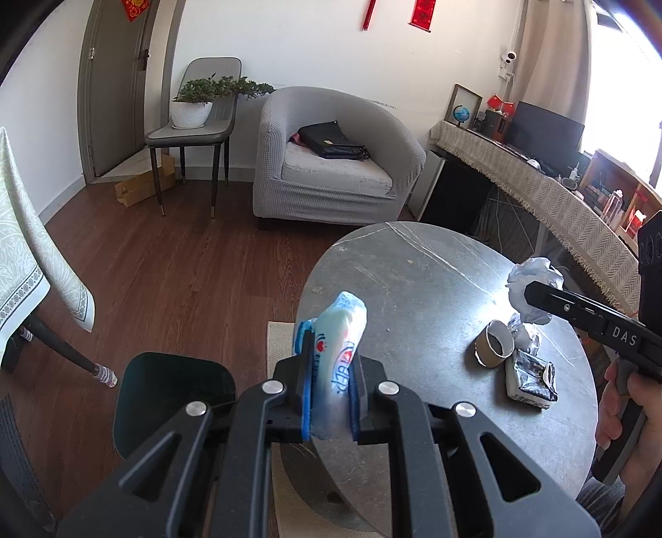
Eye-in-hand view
From where the picture was taken, the grey armchair at (331, 166) is about 98.2 centimeters away.
Of the round grey marble table at (414, 265) and the dark packet at (532, 379), the one with the larger depth is the round grey marble table.
The straight-line distance between the round grey marble table at (414, 265) and the grey armchair at (331, 166) is 80.4 centimeters.
The distance of point (253, 235) from the dark packet at (532, 379) is about 113.9 centimeters.
In the real scene, point (353, 474) and the plant at (200, 90) are separated by 125.8 centimeters, point to point.
